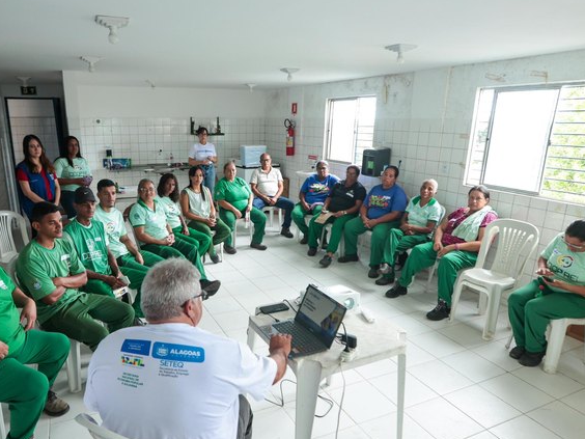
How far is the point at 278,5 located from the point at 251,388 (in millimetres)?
1867

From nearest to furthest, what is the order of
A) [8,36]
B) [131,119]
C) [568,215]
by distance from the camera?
[8,36], [568,215], [131,119]

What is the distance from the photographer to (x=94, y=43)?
10.5 feet

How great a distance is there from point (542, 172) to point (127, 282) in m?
3.72

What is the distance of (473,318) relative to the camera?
379 centimetres

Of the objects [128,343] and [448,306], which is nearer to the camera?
[128,343]

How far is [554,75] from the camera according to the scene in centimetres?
377

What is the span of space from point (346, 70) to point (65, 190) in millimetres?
3553

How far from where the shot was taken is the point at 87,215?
2.80 metres

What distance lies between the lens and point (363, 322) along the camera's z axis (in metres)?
2.16

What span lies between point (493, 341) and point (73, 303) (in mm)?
3117

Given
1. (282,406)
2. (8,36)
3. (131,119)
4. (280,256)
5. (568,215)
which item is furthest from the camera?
(131,119)

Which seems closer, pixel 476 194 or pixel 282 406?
pixel 282 406

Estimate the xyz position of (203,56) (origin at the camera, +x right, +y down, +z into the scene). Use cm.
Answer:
(-85, -153, 383)

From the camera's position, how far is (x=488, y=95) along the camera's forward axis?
4.36 meters

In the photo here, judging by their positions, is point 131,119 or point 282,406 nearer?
point 282,406

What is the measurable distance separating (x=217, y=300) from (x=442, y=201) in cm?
271

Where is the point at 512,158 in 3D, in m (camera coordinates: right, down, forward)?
(2.08, -0.58, 4.26)

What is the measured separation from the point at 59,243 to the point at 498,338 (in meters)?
3.35

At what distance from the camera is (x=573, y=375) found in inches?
119

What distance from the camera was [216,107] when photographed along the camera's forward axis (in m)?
7.57

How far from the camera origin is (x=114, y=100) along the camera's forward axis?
21.7 feet

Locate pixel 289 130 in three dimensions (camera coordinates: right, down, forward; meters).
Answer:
(-0.08, -1.57, 7.37)
